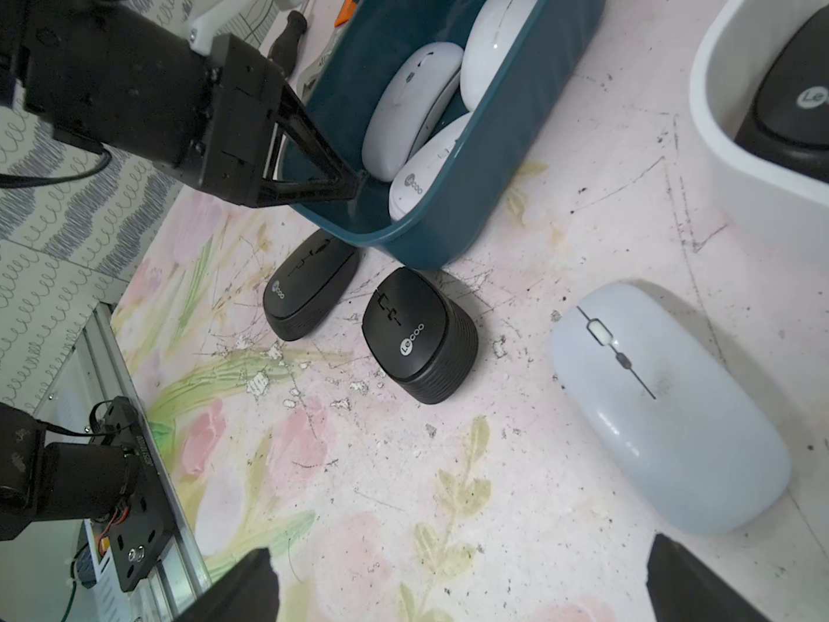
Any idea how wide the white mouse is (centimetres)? 5.6 cm
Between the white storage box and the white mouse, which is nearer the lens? the white storage box
